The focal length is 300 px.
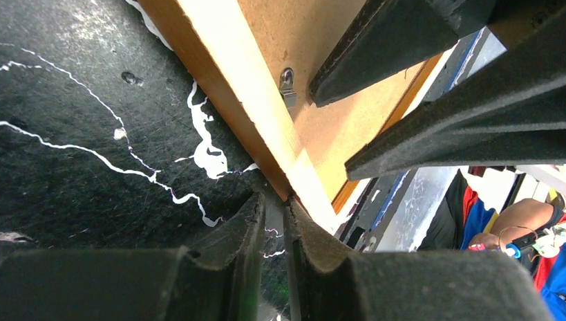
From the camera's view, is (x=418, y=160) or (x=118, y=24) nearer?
(x=118, y=24)

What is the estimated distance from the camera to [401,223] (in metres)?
0.478

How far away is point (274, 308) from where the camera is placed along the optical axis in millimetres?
219

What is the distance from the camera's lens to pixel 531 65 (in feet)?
0.223

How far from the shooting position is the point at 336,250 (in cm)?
8.0

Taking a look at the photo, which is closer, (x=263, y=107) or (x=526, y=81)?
(x=526, y=81)

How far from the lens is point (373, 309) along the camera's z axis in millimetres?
30

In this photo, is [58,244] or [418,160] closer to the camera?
[58,244]

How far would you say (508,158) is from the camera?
10.5cm

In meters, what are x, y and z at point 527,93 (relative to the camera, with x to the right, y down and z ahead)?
(0.057, -0.016, 0.070)

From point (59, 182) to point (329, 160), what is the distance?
0.130m

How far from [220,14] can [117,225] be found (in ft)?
0.239

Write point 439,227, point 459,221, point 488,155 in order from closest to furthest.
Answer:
point 488,155
point 439,227
point 459,221

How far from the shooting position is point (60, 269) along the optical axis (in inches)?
1.24

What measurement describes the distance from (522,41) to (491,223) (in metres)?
1.213

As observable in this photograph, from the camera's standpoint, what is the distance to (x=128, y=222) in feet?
0.324

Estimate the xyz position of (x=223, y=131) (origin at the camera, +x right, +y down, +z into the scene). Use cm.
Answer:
(-2.3, -1.1, 11.6)

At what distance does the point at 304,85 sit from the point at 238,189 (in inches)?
2.14

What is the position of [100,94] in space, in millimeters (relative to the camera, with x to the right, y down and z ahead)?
(-48, -17, 78)

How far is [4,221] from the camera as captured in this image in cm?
7.2

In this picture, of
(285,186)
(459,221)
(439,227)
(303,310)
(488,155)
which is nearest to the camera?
(303,310)

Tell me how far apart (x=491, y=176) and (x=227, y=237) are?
1.309 metres

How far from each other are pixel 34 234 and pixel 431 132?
0.378ft
